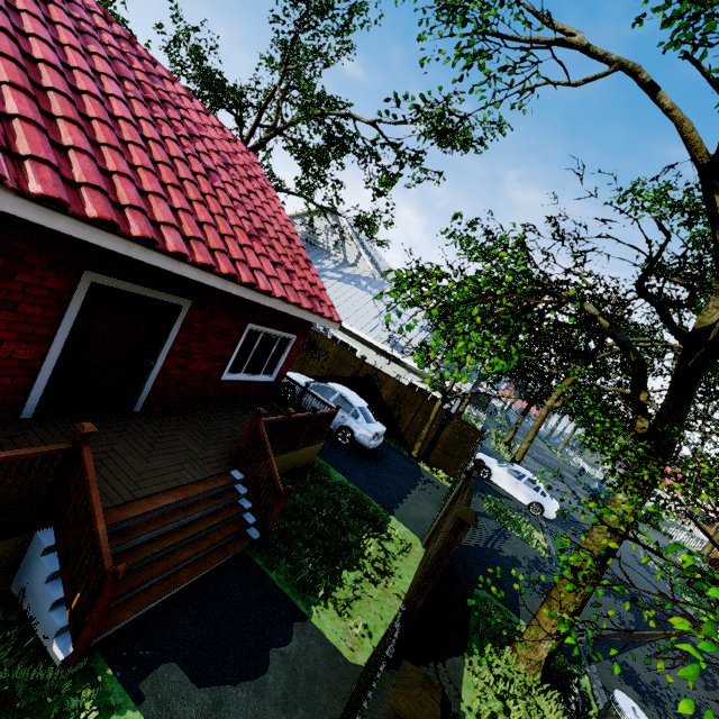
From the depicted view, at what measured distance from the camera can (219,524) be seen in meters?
5.57

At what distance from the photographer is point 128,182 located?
4637 mm

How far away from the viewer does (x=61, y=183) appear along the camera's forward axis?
3656mm

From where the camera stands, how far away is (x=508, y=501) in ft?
55.4

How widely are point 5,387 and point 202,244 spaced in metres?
3.12

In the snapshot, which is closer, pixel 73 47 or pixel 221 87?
pixel 73 47

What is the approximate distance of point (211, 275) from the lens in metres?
5.57

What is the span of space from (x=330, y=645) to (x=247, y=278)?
5.78m

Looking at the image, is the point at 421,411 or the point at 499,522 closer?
the point at 499,522

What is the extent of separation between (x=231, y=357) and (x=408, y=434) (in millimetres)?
10087

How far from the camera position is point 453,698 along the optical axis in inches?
211

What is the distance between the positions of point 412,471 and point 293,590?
8.56 metres

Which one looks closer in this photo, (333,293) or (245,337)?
(245,337)

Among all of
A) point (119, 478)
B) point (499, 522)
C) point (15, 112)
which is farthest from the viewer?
point (499, 522)

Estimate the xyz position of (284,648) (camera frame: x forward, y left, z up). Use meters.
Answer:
(4.68, 0.97, -3.77)

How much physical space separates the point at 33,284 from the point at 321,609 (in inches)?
232

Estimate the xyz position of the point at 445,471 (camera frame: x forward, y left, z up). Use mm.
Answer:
(15320, -3663, -4764)

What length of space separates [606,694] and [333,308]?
1054 centimetres

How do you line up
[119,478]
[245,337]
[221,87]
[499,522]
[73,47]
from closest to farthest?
1. [119,478]
2. [73,47]
3. [245,337]
4. [499,522]
5. [221,87]

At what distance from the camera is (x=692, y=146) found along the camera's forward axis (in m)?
6.32

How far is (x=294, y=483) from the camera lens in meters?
8.45

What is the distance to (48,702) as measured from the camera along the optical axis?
3.12 metres

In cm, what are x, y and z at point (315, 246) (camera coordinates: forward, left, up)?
(2391, 295, 751)
